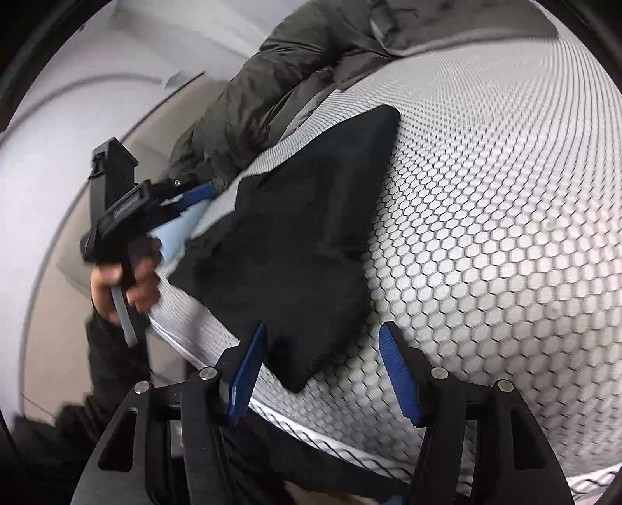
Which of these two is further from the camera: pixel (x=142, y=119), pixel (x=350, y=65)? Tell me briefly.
Looks like pixel (x=142, y=119).
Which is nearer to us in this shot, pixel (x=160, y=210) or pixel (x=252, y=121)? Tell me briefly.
Pixel (x=160, y=210) is nearer the lens.
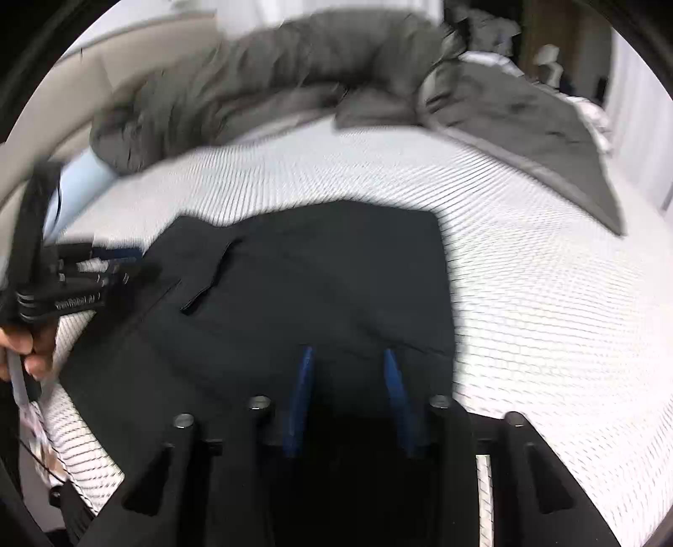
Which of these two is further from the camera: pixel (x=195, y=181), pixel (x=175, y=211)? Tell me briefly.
Looks like pixel (x=195, y=181).
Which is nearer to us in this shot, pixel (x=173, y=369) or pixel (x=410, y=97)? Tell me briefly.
Pixel (x=173, y=369) is nearer the lens.
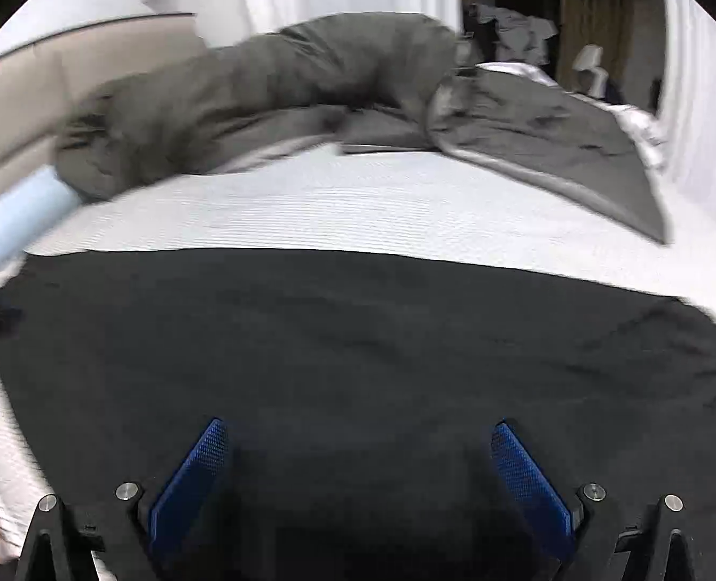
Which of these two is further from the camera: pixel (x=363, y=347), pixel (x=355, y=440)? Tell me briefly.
Looks like pixel (x=363, y=347).
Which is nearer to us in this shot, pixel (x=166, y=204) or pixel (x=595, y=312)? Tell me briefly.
Pixel (x=595, y=312) is nearer the lens.
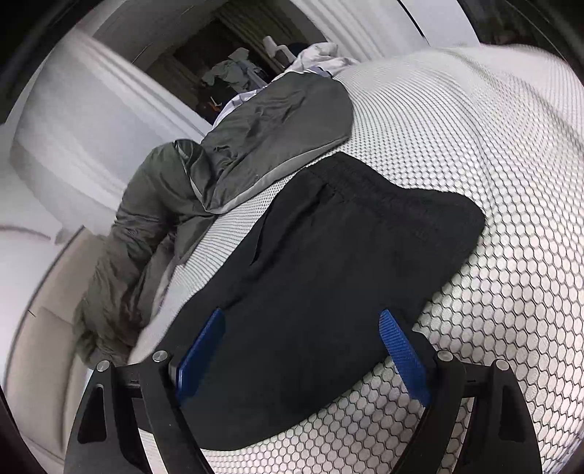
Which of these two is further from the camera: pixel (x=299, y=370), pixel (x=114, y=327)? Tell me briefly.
Looks like pixel (x=114, y=327).
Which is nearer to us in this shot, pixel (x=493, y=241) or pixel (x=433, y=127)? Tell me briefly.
Pixel (x=493, y=241) is nearer the lens.
